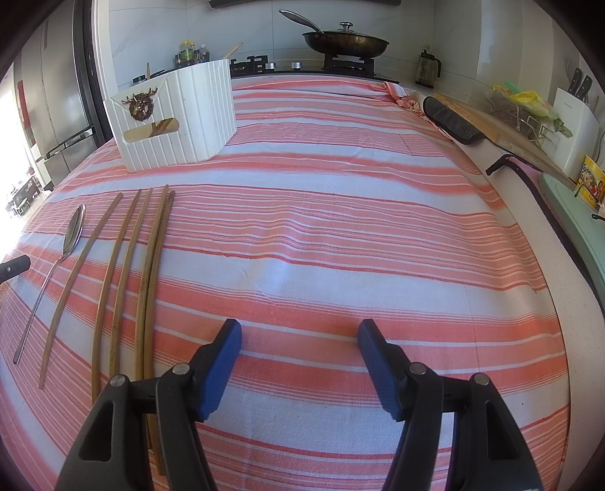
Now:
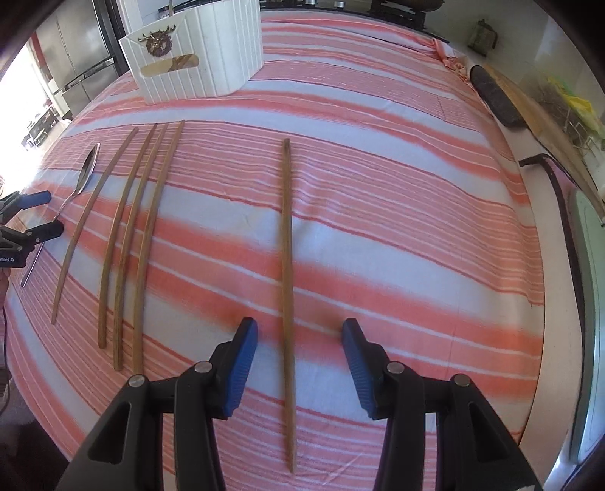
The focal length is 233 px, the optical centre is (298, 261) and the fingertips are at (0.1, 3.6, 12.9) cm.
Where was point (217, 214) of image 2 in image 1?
[215, 270]
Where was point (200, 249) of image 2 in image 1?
[202, 306]
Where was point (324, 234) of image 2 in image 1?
[326, 276]
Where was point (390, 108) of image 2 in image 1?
[360, 153]
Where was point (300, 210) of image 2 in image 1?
[297, 257]
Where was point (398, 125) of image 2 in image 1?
[372, 167]
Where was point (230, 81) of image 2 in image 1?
[208, 146]
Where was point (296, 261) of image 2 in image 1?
[303, 305]
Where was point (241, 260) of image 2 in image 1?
[246, 313]
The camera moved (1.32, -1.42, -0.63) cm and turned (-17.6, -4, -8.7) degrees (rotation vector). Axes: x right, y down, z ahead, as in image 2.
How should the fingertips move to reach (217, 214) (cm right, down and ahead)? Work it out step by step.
Same point in image 1: (215, 270)
Lens distortion: too large to triangulate
Depth ≈ 15.1 cm
Right of the camera ≈ -5.5 cm
Down from the camera ≈ -3.2 cm
From the fingertips = (right, down, depth) - fingertips = (-5.5, -3.2, 15.1) - (0.1, 3.6, 12.9) = (-5.6, -6.8, 2.2) cm
Would closing now pinch that exact spot? no
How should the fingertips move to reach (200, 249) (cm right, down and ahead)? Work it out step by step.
Same point in image 1: (202, 306)
Lens distortion: too large to triangulate
Depth ≈ 14.1 cm
Right of the camera ≈ -6.3 cm
Down from the camera ≈ -0.8 cm
From the fingertips = (right, down, depth) - fingertips = (-6.3, -0.8, 14.1) - (0.1, 3.6, 12.9) = (-6.4, -4.4, 1.2) cm
Would closing now pinch that exact spot? no
